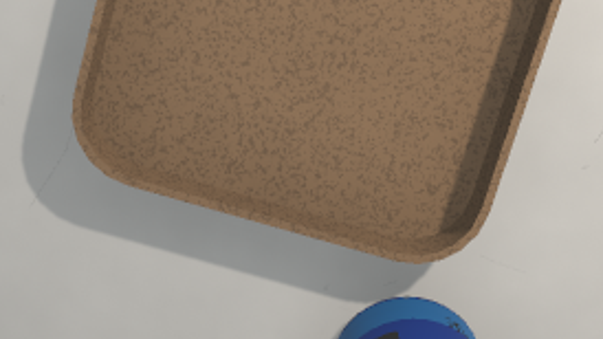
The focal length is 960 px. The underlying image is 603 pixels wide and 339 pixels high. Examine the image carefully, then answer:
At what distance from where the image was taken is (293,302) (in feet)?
1.552

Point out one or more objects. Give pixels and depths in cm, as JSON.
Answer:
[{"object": "tray", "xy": [318, 27], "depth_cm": 43.9}]

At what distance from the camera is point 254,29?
43.9 centimetres

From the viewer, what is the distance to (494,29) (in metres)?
0.438

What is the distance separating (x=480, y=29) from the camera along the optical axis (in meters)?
0.439

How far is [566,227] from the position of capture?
463 millimetres
